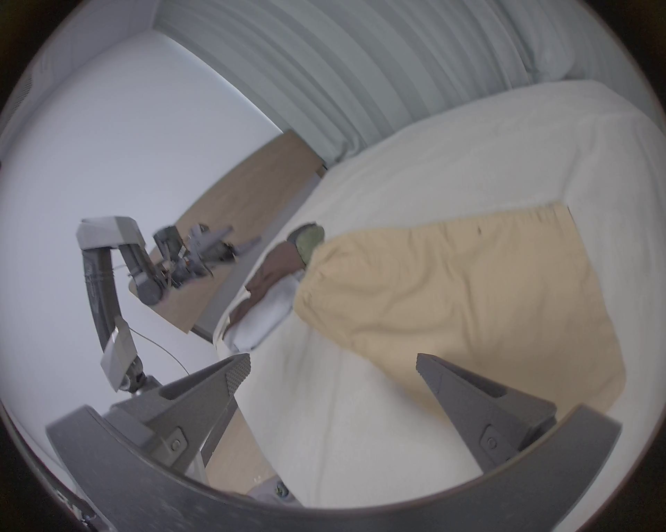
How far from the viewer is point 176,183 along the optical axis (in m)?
0.764

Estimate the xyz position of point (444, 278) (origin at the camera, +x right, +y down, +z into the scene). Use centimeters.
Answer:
(14.7, 1.5, 21.2)

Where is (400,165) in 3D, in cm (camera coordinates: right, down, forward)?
(23.7, -35.2, 55.0)

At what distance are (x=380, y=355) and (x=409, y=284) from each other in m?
0.110

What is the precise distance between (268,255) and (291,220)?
15.64 inches

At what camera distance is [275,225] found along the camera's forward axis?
1102 mm

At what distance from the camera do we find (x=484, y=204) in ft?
0.768

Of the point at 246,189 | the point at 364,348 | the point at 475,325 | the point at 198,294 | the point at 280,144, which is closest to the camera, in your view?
the point at 475,325

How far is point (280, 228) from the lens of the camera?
1118mm

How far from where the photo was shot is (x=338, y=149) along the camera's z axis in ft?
3.876

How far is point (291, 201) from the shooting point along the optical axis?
1.184m

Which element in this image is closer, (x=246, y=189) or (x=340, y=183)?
(x=340, y=183)

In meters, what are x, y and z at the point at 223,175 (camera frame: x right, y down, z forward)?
(-0.643, -0.544, 0.901)

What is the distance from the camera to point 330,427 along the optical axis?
7.50 inches

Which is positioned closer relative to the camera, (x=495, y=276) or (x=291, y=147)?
(x=495, y=276)

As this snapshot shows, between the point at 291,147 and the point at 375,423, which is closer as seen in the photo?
the point at 375,423

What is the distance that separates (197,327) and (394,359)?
1018 mm

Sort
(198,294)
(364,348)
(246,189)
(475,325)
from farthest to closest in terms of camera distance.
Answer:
1. (246,189)
2. (198,294)
3. (364,348)
4. (475,325)

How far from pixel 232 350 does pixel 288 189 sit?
103.7 centimetres

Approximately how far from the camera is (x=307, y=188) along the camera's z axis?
126.8cm

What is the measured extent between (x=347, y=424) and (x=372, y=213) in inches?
17.78

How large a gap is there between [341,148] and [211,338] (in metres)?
1.480

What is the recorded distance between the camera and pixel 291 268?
0.528m
